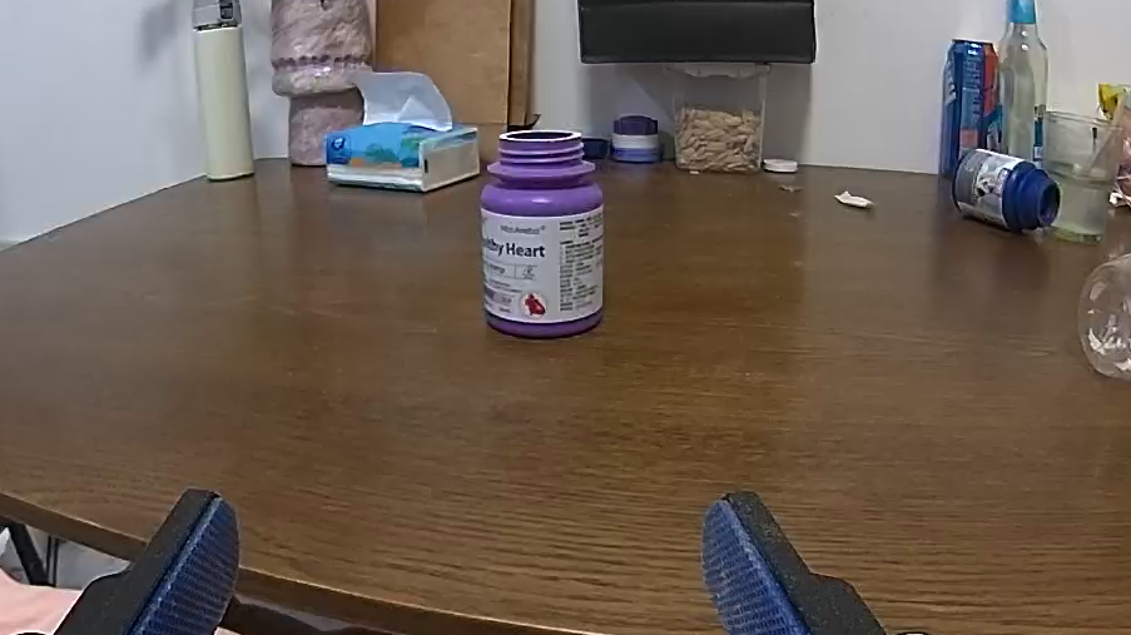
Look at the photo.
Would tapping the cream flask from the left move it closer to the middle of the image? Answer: yes
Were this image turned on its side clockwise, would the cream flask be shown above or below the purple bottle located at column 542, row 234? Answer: above
